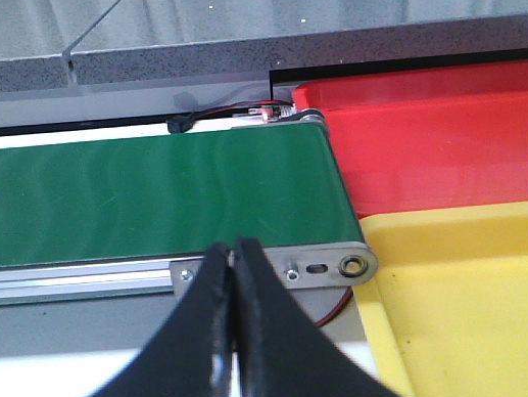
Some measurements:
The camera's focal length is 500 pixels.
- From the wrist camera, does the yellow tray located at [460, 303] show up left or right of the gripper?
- I'd say right.
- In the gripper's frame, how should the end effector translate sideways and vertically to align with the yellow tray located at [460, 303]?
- The sideways and vertical offset from the gripper's axis to the yellow tray located at [460, 303] is 14.1 cm right and 13.6 cm down.
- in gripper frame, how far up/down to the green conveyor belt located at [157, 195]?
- The up/down offset of the green conveyor belt located at [157, 195] from the tool axis, in the gripper's frame, is 8.2 cm down.
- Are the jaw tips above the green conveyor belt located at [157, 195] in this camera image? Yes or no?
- No.
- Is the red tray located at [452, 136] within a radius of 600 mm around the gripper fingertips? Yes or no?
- Yes.
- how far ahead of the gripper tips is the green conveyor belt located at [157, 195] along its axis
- 20.8 cm or so.
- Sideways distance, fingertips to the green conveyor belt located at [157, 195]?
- Roughly 5.3 cm left for the green conveyor belt located at [157, 195].
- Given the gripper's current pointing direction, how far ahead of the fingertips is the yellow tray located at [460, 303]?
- 16.7 cm or so.
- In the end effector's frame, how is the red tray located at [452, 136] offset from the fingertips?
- The fingertips will meet the red tray located at [452, 136] after a gripper-frame move of 21.8 cm right, 10.0 cm down and 37.8 cm forward.
